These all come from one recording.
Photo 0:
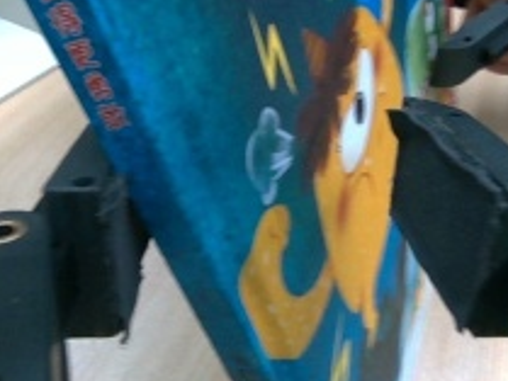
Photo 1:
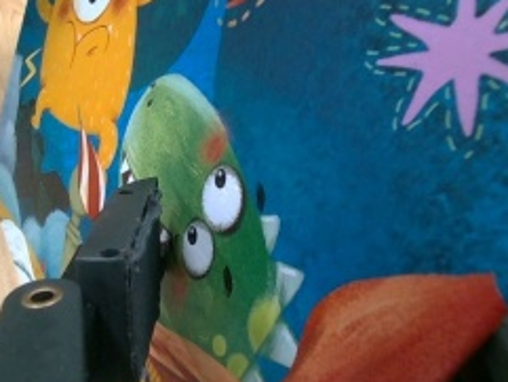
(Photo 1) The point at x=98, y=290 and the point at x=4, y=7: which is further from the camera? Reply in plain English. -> I think the point at x=4, y=7.
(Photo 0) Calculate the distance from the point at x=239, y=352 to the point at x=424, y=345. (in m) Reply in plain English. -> Approximately 0.161 m.
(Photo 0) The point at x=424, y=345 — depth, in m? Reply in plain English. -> Somewhere near 0.230 m.
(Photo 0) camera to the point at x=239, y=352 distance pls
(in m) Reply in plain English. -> It's 0.092 m away.
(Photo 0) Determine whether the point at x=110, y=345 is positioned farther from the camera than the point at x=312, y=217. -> yes
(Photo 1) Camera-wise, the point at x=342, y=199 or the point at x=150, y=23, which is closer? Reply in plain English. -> It's the point at x=342, y=199.
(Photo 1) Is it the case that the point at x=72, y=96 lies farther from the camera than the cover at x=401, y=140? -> yes
